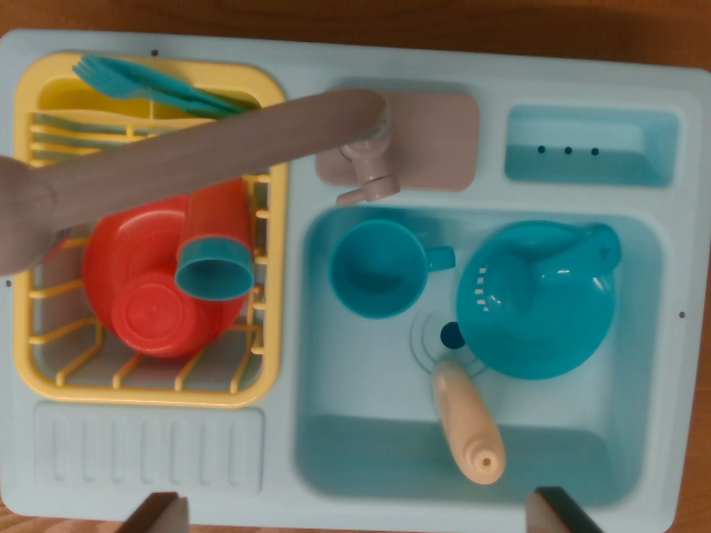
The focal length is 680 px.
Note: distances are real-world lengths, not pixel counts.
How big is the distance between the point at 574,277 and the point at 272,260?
188 millimetres

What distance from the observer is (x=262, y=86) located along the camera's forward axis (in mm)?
362

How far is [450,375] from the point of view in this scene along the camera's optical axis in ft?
1.35

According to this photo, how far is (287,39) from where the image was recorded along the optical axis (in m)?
0.45

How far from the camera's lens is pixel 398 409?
1.464 feet

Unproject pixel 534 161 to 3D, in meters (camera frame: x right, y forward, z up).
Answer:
(0.106, 0.412, 0.068)

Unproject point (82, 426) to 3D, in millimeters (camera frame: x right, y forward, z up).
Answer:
(-152, 376, -84)

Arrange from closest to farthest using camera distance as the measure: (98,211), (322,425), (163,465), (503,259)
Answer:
(98,211) → (163,465) → (503,259) → (322,425)

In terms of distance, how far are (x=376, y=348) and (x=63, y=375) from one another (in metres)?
0.18

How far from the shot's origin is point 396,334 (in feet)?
1.45

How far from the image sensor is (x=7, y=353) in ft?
1.23

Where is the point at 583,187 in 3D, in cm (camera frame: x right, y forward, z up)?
(12.2, 37.3, 4.7)

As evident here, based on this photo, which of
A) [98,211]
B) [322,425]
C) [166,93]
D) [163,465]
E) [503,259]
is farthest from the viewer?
[322,425]

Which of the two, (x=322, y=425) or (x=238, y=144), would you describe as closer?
(x=238, y=144)

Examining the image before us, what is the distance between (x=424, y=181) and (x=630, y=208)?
11.7 centimetres

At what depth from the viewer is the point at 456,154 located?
35.3 centimetres

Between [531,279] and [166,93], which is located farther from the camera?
[531,279]

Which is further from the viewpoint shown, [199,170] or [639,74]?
[639,74]

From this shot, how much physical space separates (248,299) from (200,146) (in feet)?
0.78

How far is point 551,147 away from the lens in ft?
1.35

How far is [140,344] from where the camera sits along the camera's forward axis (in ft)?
1.24

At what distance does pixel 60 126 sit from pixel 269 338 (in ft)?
0.55

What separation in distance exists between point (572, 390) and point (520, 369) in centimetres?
4.2
